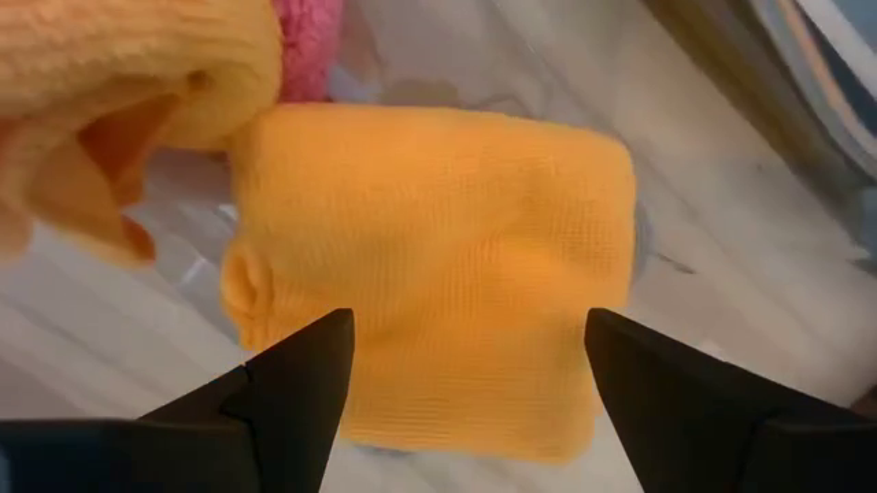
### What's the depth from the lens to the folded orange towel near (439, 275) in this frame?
Maybe 12.7 cm.

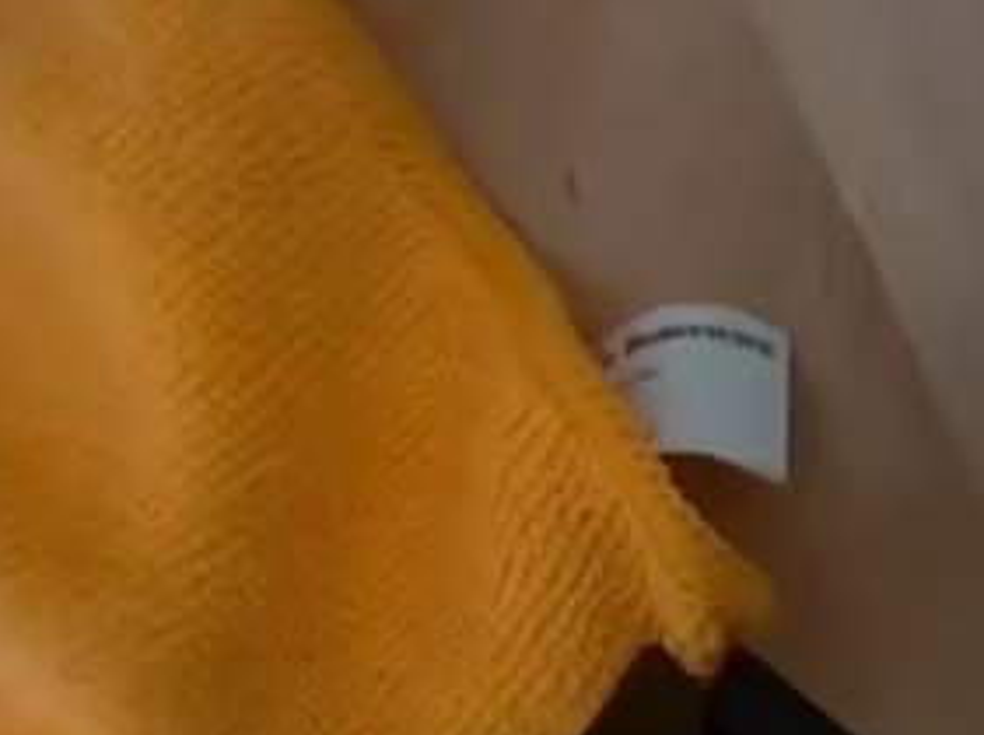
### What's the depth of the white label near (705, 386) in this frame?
Maybe 11.1 cm.

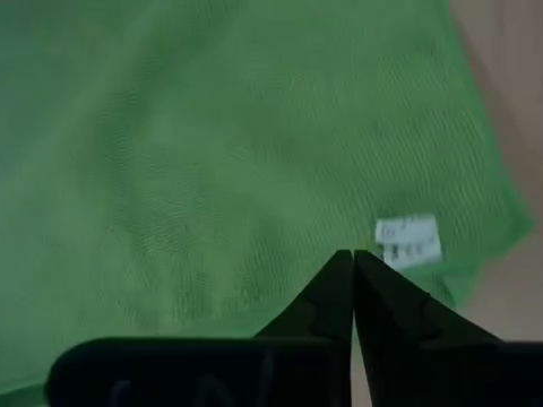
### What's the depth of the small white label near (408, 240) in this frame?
Maybe 14.8 cm.

